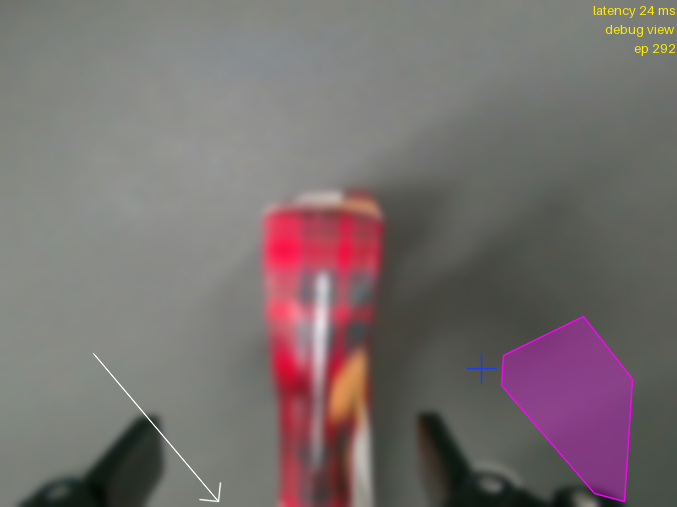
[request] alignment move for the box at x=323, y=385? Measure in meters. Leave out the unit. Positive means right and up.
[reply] (0.014, 0.015)
